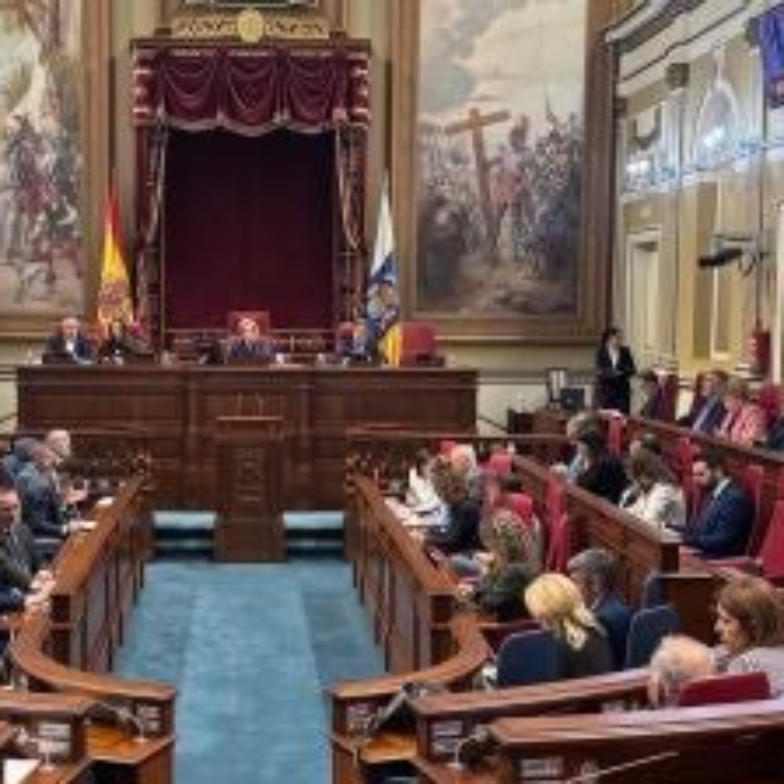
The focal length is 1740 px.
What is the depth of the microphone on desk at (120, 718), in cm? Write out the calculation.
Endpoints: (93, 704), (148, 733)
Physical size ≈ 17.8 cm
Size in the image = √((148 - 93)² + (733 - 704)²) = 62 px
Distance from the camera = focal length · physical size / size in the image = 1740 · 17.8 / 62 = 499.5 cm
